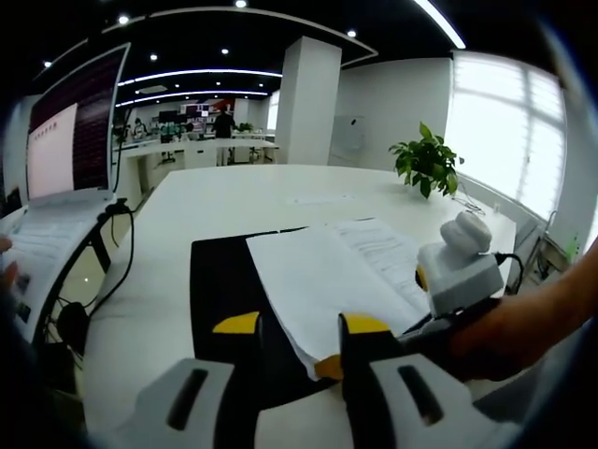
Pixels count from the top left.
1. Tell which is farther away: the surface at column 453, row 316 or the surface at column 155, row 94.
The farther one is the surface at column 155, row 94.
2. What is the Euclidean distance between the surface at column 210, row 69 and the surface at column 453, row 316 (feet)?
The distance is about 17.9 feet.
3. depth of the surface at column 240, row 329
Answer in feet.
Maybe 0.3 feet.
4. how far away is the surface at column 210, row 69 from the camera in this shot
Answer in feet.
It's 10.8 feet away.
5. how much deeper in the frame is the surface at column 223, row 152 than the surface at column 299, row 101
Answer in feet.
By about 5.7 feet.
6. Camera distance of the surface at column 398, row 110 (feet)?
7.9 feet or so.
